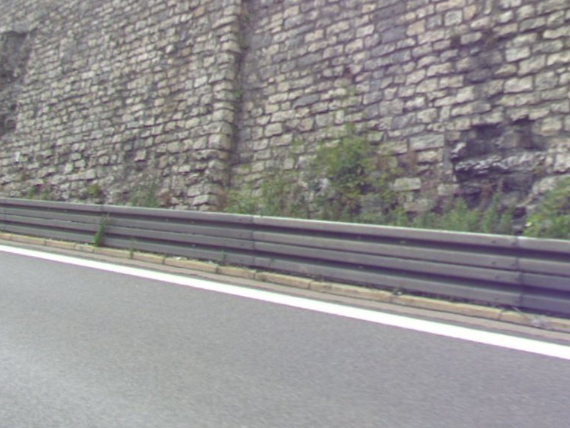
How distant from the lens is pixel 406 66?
30.8ft

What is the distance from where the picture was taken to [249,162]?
1161 centimetres

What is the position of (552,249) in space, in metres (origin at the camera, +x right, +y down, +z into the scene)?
(2.33, 0.32, 6.37)

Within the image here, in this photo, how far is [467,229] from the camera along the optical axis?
7523 millimetres

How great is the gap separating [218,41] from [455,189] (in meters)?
6.05

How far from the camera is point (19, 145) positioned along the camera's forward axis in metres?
17.4

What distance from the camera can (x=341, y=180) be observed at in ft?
31.9

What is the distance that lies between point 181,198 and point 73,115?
4569mm

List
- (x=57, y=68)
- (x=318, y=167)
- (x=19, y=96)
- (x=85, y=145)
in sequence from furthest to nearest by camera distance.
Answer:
(x=19, y=96), (x=57, y=68), (x=85, y=145), (x=318, y=167)

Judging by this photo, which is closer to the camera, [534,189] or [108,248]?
[534,189]

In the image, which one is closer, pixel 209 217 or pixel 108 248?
pixel 209 217

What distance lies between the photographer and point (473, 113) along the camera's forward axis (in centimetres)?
842

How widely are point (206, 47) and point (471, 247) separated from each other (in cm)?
680

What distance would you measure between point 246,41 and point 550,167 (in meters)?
6.08

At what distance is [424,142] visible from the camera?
893cm

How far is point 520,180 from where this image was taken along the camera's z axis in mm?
7835

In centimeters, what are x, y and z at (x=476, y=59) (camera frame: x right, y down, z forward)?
(223, -175, 847)

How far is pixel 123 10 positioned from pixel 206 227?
631 centimetres

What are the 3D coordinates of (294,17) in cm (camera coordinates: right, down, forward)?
(14, -287, 1131)

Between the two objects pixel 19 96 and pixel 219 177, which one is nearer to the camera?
pixel 219 177

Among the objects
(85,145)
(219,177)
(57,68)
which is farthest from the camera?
(57,68)

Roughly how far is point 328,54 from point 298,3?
1.26 meters

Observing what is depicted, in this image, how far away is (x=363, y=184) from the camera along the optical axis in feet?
31.3
